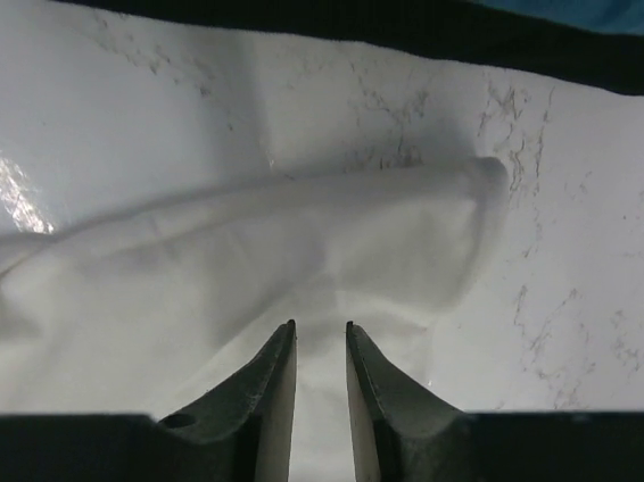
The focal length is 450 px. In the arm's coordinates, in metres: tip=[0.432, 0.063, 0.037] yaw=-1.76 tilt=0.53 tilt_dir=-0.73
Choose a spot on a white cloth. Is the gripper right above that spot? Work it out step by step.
White cloth: pixel (131, 313)
Spot straight below the gripper: (304, 309)
Error right in the picture ≈ -0.059 m
Error up in the picture ≈ 0.009 m
Picture right, in the arm's axes = (cos(yaw), sin(yaw)) = (cos(-1.76), sin(-1.76)) = (-0.188, -0.982)
Picture up, in the arm's axes = (-sin(yaw), cos(yaw)) = (0.982, -0.188)
Move = error right · picture right + error up · picture up = -0.059 · (-0.188, -0.982) + 0.009 · (0.982, -0.188) = (0.020, 0.056) m
New position = tip + move = (0.432, 0.063) + (0.020, 0.056) = (0.452, 0.119) m
Distance to move = √(0.020² + 0.056²) = 0.059 m
Lined up (within 0.02 m)? 0.059 ≥ 0.02, so no
